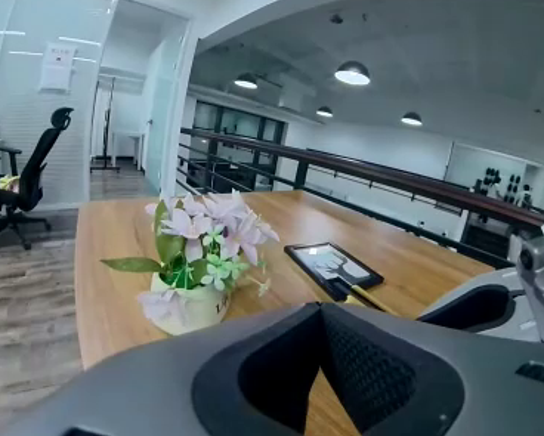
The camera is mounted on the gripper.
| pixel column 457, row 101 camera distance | 11.1 ft. |
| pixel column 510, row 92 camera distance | 7.4 ft. |
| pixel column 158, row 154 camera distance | 9.6 ft. |
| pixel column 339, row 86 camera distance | 15.5 ft. |
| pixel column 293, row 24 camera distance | 10.0 ft. |
